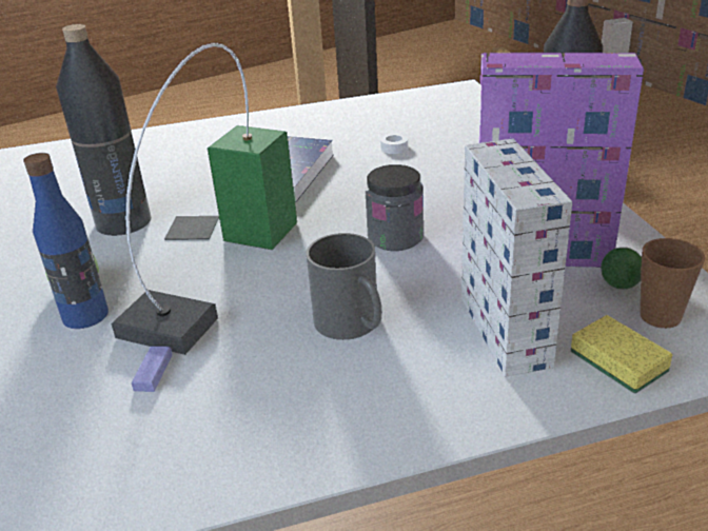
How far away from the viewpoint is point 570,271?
106.3 centimetres

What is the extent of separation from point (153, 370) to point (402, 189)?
1.359 feet

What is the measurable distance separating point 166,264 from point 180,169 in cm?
32.3

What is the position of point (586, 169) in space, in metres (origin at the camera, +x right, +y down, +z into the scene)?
(0.302, -0.125, 0.988)

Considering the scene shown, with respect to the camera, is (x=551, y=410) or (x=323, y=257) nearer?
(x=551, y=410)

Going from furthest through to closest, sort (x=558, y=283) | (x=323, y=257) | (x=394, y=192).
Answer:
(x=394, y=192), (x=323, y=257), (x=558, y=283)

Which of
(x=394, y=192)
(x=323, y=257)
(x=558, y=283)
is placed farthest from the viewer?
(x=394, y=192)

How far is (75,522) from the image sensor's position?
756 mm

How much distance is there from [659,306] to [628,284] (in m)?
0.072

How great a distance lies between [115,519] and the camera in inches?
29.73

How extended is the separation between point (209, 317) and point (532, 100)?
19.37 inches

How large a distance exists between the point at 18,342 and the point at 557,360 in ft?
2.225

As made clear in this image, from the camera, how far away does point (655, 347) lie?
0.876 metres

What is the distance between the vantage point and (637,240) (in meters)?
1.119

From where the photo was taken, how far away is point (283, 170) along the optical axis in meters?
1.142

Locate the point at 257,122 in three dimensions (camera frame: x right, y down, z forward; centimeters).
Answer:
(-19.5, -29.0, 157.0)

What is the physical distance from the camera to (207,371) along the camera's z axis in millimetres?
932

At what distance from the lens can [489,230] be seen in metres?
0.861

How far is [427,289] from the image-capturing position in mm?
1047

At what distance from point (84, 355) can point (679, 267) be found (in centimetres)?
75.1

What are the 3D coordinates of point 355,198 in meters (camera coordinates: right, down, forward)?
(0.003, -0.111, 1.276)

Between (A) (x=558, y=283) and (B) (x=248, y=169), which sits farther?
(B) (x=248, y=169)
